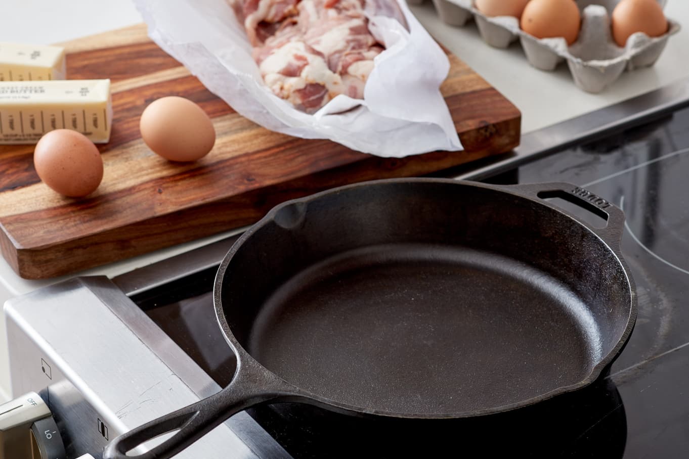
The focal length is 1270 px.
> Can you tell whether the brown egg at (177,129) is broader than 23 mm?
yep
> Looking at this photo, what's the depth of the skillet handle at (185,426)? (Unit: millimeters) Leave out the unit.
688
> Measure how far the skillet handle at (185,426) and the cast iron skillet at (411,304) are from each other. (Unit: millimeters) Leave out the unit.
246
